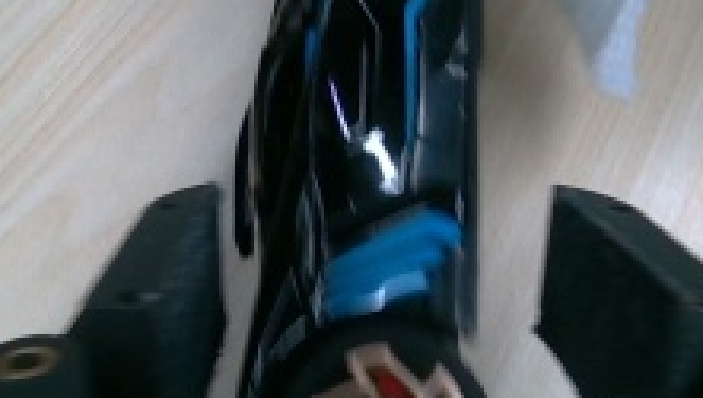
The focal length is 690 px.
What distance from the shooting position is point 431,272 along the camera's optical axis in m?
0.075

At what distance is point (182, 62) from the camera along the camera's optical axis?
16.7cm

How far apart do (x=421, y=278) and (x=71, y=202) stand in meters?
0.103

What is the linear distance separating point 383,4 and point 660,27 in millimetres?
119

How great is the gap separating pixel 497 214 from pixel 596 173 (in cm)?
2.5

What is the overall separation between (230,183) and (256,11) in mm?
48

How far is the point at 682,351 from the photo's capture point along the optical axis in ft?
0.231

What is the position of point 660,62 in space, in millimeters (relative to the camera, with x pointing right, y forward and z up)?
(74, 169, 33)

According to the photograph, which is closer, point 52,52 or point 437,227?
point 437,227

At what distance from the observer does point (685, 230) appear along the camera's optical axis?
15.1 centimetres

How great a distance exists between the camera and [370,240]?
0.249ft

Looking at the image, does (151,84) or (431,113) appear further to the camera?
(151,84)

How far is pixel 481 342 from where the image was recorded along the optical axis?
0.460 ft

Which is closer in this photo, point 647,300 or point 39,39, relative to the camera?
point 647,300

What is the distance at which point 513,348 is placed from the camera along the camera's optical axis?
140 millimetres

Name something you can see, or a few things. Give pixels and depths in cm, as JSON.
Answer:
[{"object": "glossy black-and-blue toy car", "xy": [367, 205], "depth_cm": 7.7}]

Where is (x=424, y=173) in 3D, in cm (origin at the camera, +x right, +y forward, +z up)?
(0.8, 7.8, 0.3)

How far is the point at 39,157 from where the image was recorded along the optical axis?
0.509 ft
